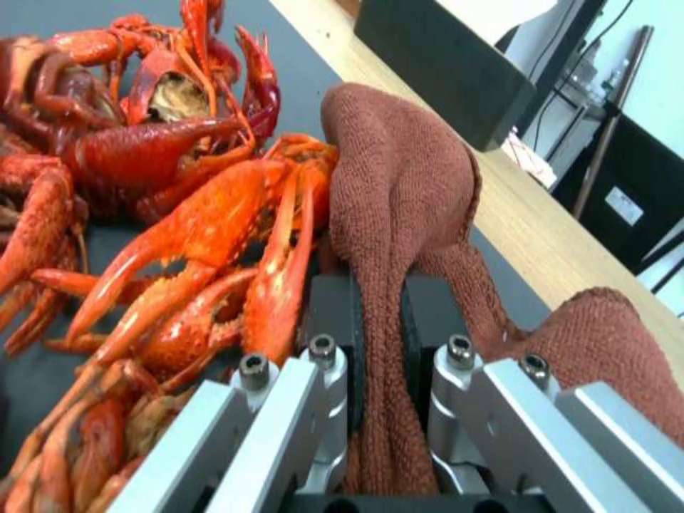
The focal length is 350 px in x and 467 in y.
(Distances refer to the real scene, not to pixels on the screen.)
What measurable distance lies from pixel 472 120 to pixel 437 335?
396mm

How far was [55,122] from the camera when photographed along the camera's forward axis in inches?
5.24

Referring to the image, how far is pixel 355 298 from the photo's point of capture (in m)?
0.110

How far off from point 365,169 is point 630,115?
256.0 cm

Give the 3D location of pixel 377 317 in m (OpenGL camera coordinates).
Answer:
(0.011, -0.014, -0.109)

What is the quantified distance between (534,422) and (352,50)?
0.435 metres

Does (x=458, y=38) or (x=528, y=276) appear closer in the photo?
(x=528, y=276)

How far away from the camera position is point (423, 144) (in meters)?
0.150

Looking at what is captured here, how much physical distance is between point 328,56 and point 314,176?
0.268 m

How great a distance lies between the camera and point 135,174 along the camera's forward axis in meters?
0.137

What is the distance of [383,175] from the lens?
0.435ft

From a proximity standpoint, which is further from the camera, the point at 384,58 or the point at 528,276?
the point at 384,58

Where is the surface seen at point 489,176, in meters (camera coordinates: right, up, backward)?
(0.168, 0.070, -0.397)

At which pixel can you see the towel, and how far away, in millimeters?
(399,214), 131 millimeters

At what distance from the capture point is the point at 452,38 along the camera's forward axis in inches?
16.73

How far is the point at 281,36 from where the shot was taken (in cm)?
34.0

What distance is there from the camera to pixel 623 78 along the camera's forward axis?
1.947 meters

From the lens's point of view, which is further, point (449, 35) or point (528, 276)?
point (449, 35)
